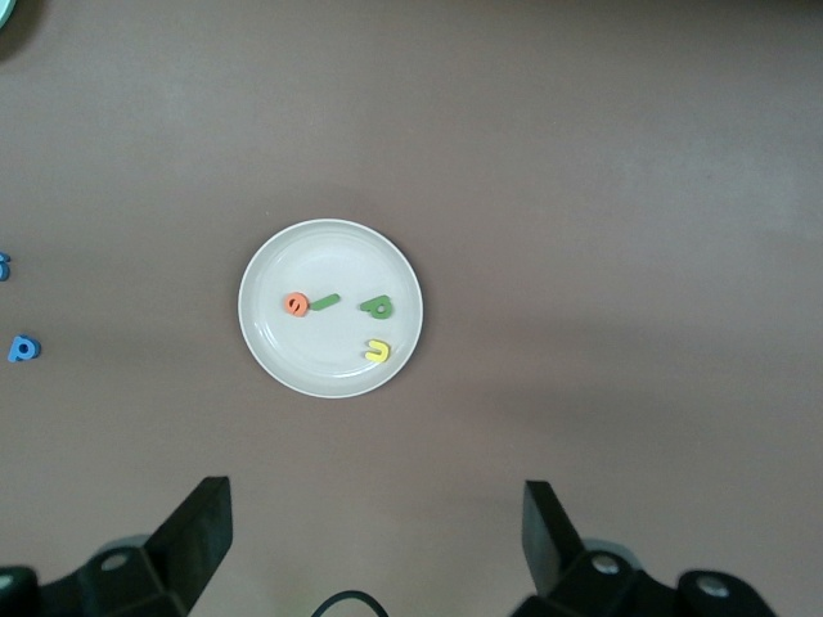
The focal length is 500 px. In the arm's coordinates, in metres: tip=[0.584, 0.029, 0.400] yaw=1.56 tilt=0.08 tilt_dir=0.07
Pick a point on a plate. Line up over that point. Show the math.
Plate: at (361, 301)
Going straight down, the gripper lands at: (398, 295)
Gap right in the image ~ -0.041 m
Gap up in the image ~ -0.007 m
Image right, in the arm's axes = (cos(yaw), sin(yaw)) = (cos(1.56), sin(1.56)) = (0.011, 1.000)
Image up, in the arm's axes = (-sin(yaw), cos(yaw)) = (-1.000, 0.011)
Move = gap right * image right + gap up * image up = -0.041 * (0.011, 1.000) + (-0.007) * (-1.000, 0.011) = (0.007, -0.041) m
Target = tip + move = (0.584, 0.029) + (0.007, -0.041) = (0.591, -0.012) m
Length of the move = sqrt(0.007**2 + (-0.041)**2) = 0.042 m
Already lined up (within 0.02 m)? 0.042 >= 0.02, so no
